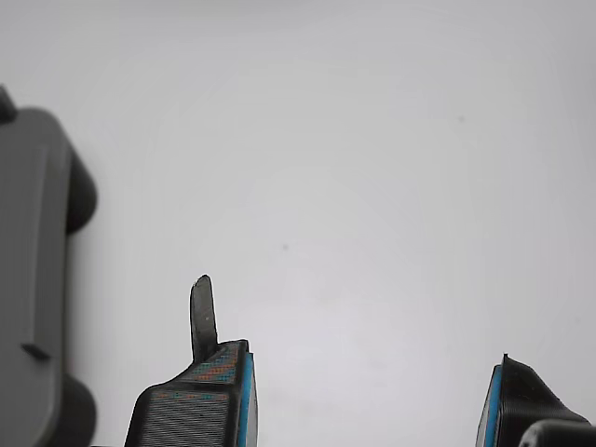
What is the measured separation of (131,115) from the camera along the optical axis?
346mm

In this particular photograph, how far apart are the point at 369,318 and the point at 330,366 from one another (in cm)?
2.9

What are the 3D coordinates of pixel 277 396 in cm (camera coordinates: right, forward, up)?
(-1.4, 27.8, -7.0)

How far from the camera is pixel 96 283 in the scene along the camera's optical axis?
0.303 meters

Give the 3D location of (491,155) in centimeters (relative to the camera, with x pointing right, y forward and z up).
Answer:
(9.7, 32.6, 4.4)

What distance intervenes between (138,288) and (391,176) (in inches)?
5.41

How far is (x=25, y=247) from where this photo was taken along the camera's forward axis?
24.6cm

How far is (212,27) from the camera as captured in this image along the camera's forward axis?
1.221 ft

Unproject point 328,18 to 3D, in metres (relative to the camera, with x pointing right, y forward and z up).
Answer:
(0.012, 0.372, 0.134)

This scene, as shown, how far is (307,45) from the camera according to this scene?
36.2 centimetres

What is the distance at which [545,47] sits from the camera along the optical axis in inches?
14.16

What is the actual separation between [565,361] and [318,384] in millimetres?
118

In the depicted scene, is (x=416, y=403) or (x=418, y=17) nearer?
(x=416, y=403)

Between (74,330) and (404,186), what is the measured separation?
0.590ft

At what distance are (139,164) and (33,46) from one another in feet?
0.460

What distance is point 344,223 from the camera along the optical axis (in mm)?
312

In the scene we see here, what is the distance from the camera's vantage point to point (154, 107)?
347 millimetres

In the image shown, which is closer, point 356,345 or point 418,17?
point 356,345

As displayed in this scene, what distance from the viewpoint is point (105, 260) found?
309 mm

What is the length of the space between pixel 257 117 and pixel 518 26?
17.7 centimetres

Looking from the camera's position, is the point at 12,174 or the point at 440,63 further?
the point at 440,63
